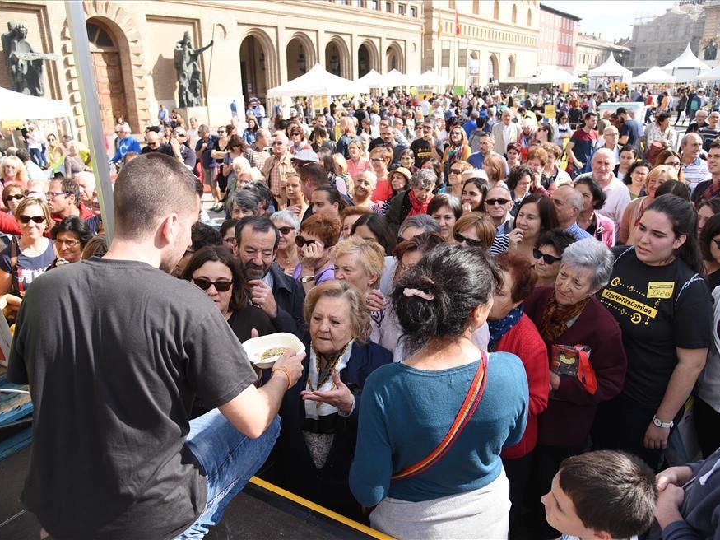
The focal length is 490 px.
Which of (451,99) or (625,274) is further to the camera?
(451,99)

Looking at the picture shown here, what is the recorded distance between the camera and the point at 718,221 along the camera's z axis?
3.39 metres

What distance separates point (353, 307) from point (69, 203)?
13.9 feet

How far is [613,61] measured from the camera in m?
32.2

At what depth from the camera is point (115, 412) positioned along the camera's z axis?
1.34 meters

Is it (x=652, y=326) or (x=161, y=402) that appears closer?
(x=161, y=402)

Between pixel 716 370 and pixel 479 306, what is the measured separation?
6.84 feet

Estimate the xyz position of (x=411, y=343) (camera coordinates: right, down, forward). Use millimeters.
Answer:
(176, 253, 1686)

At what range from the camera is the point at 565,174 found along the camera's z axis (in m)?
7.38

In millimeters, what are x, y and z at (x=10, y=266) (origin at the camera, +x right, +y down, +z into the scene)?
(-2820, -30, 4001)

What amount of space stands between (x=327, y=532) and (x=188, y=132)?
18.0 metres

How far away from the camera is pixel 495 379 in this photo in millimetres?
1687

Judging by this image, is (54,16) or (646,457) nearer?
(646,457)

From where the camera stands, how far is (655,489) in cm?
176

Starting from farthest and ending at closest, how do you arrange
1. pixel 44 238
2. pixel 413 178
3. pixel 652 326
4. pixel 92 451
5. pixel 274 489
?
pixel 413 178, pixel 44 238, pixel 652 326, pixel 274 489, pixel 92 451

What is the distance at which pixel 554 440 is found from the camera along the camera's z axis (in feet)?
8.96

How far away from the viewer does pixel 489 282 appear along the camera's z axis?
5.53 ft

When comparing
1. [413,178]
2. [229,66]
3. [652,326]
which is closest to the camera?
[652,326]

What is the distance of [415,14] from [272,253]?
47.9 meters

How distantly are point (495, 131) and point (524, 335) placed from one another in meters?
8.53

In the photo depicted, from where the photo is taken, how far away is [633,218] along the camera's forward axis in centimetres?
484

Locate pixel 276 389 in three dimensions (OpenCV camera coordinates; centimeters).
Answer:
(-28, 39, 162)

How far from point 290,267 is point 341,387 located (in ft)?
7.26
